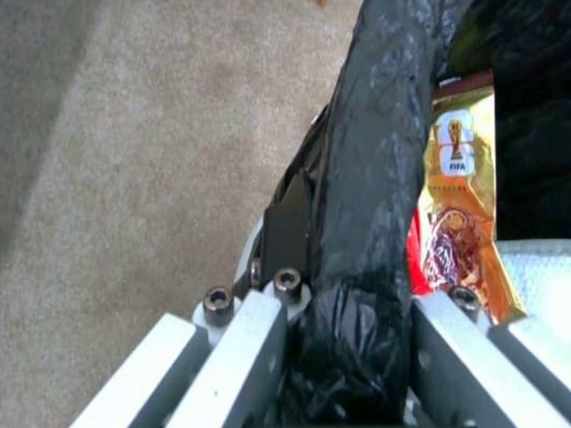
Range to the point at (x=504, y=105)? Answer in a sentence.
The depth is 21.5 cm.
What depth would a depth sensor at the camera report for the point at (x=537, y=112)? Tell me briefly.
Estimated at 21.1 cm.
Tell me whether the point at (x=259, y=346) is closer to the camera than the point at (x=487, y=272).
yep
